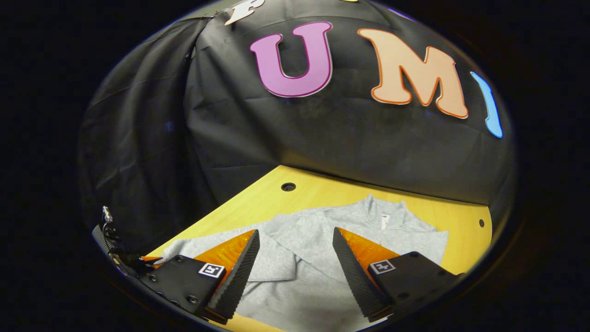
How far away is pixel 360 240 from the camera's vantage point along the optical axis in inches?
4.35

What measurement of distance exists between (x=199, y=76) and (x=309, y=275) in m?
0.877

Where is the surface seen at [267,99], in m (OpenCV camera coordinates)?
(-0.095, -0.271, 0.446)

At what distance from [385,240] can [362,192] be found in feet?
0.715

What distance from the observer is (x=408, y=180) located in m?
0.380

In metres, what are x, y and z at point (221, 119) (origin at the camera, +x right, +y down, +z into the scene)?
(-0.320, -0.247, 0.543)

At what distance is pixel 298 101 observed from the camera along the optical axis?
413 mm

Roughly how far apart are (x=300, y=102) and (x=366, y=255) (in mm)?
454

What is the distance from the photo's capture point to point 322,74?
33.5 centimetres

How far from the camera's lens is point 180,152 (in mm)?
564

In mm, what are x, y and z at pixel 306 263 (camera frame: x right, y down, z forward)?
(22, 216, 247)

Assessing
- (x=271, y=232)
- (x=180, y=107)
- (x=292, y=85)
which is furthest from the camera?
(x=180, y=107)

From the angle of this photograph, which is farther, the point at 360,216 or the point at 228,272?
the point at 360,216

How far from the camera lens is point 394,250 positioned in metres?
0.220

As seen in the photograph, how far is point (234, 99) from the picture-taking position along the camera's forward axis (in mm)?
483

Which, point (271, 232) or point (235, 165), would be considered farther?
point (235, 165)

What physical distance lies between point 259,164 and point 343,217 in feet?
1.416

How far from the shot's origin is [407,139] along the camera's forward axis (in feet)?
1.104

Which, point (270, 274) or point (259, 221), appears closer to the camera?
point (270, 274)

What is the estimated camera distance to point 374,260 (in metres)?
0.076

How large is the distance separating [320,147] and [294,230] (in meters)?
0.310

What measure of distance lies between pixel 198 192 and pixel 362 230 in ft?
2.696

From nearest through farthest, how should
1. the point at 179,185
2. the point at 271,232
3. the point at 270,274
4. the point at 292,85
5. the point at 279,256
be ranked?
1. the point at 270,274
2. the point at 279,256
3. the point at 271,232
4. the point at 292,85
5. the point at 179,185
